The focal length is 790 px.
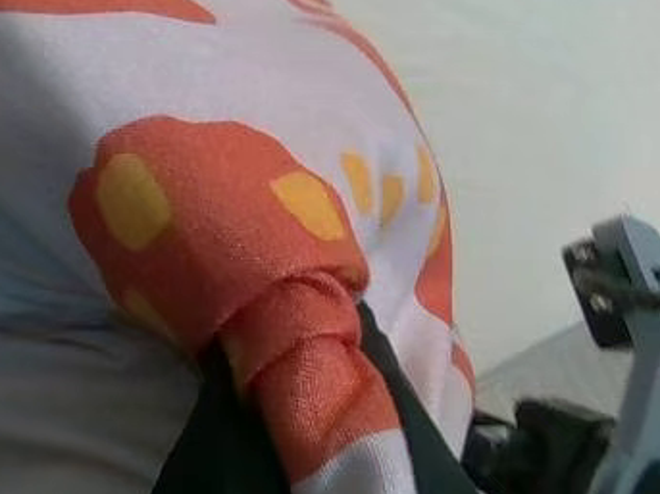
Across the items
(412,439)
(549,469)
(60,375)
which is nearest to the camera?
(412,439)

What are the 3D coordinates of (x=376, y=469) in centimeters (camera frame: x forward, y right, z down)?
(6.6, 0.4, 1.8)

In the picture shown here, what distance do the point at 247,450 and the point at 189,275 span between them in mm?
16

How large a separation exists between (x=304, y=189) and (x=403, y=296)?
68 mm

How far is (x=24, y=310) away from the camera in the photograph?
0.345ft

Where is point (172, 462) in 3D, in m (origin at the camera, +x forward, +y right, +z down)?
(0.072, -0.015, 0.020)

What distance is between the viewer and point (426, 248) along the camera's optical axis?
0.16m

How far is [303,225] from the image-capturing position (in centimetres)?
7.5

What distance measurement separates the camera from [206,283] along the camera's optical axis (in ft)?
0.23

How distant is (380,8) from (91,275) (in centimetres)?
50.8

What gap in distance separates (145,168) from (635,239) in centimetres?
25.2

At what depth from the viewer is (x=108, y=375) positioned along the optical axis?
0.343 feet

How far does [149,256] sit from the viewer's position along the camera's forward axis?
7.4cm

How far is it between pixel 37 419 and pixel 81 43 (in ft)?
0.18

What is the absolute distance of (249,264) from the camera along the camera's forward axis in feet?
0.23

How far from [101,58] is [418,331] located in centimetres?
8.4

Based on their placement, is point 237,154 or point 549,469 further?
point 549,469

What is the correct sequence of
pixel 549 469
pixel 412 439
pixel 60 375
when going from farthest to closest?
pixel 549 469, pixel 60 375, pixel 412 439

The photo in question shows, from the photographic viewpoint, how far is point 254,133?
0.275 ft

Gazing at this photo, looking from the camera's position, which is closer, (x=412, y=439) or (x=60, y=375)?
(x=412, y=439)

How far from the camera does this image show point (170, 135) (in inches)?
2.98

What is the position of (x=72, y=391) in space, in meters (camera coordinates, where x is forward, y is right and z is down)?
(0.106, -0.036, 0.020)
